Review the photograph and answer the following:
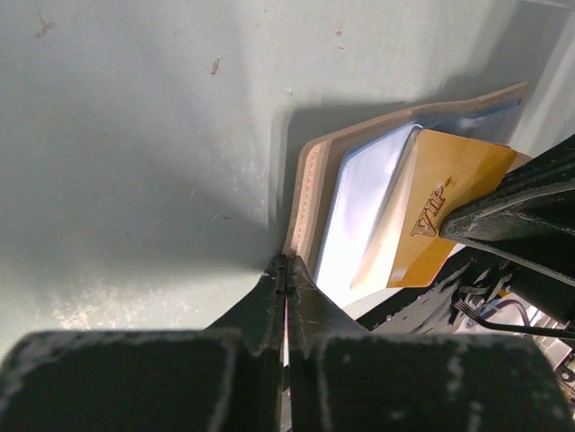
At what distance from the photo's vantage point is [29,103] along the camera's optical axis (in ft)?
0.244

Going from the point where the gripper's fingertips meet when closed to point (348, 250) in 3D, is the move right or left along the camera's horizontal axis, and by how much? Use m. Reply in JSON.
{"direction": "right", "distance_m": 0.027}

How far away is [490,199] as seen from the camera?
0.176 m

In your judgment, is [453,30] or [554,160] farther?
[554,160]

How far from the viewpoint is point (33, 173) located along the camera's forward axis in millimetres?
81

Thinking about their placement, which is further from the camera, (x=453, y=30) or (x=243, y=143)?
(x=453, y=30)

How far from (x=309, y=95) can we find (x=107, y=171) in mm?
61

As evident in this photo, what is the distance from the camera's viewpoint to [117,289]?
11.0cm

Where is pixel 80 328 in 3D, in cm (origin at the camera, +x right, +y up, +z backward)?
(-5.9, -3.2, -10.9)

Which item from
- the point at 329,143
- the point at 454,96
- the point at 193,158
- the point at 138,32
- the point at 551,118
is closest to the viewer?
the point at 138,32

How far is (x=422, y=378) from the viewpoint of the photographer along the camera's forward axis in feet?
0.103

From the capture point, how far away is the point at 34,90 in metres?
0.074

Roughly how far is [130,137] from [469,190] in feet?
0.498

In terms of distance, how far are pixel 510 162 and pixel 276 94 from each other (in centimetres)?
12.6

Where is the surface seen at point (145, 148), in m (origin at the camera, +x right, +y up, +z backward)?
(-0.034, 0.016, -0.094)

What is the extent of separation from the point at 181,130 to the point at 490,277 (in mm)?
333

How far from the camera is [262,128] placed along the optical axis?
11.3 centimetres

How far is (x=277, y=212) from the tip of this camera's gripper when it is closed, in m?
0.025

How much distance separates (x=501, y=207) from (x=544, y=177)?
0.021 m

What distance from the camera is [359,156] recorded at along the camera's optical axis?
14.0cm

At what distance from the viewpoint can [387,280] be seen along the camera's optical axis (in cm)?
19.9

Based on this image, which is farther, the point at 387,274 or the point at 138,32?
the point at 387,274

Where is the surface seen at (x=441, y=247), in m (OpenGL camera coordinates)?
(0.080, -0.016, -0.198)

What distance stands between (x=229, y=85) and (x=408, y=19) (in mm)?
69

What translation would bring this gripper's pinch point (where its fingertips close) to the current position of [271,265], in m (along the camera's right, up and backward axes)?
(-0.005, 0.002, 0.015)

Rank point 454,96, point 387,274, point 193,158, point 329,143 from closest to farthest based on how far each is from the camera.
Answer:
point 193,158, point 329,143, point 454,96, point 387,274

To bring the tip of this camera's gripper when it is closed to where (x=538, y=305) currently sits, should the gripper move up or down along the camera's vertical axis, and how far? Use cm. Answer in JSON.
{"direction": "down", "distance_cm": 6.2}
